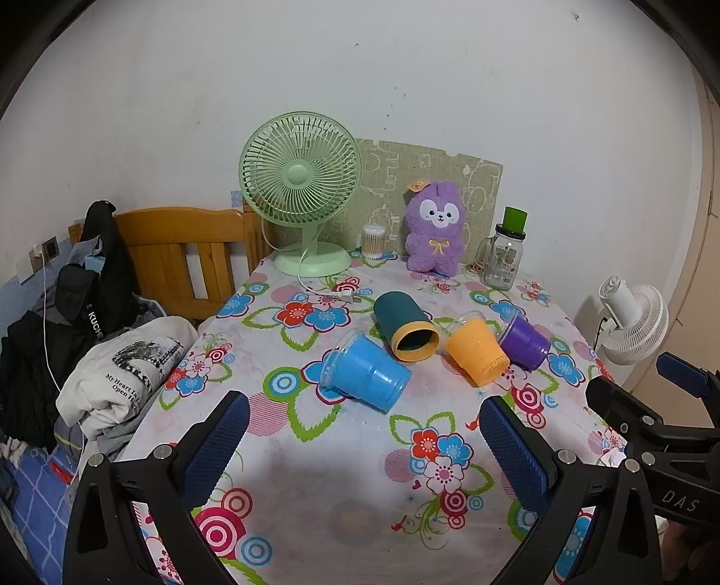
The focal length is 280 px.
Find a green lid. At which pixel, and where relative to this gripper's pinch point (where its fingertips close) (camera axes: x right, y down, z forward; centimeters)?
[515,220], offset (33.0, -23.7, 37.9)

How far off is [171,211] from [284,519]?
79.1 cm

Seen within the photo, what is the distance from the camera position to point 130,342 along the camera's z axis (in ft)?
1.51

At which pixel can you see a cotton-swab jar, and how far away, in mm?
[374,241], 649 mm

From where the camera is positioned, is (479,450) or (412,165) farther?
(412,165)

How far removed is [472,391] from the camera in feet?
1.08

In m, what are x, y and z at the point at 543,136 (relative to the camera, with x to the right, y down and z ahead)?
(0.480, -0.469, 0.500)

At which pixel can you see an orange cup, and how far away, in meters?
(477, 353), 0.324 meters

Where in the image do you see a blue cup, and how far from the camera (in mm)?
(367, 371), 280 mm

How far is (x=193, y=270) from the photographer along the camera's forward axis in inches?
29.24

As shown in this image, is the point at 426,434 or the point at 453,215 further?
the point at 453,215

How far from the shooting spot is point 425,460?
0.25 metres

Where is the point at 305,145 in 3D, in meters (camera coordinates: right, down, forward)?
(-0.094, -0.282, 0.395)

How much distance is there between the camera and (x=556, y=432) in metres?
0.27

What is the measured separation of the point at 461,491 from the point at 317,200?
0.47 metres

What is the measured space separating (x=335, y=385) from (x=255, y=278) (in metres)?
0.35

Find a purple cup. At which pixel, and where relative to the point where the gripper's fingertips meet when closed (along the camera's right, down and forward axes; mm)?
[524,338], offset (233, 0, 216)

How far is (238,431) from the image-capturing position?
96 millimetres

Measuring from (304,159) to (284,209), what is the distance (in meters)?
0.10

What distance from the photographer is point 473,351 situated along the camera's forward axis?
1.077 ft

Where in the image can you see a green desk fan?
(302,194)

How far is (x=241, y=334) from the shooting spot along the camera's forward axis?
0.39 metres

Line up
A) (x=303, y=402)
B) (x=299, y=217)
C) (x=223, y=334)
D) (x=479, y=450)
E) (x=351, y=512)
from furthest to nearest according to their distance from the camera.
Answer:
(x=299, y=217) > (x=223, y=334) > (x=303, y=402) > (x=479, y=450) > (x=351, y=512)
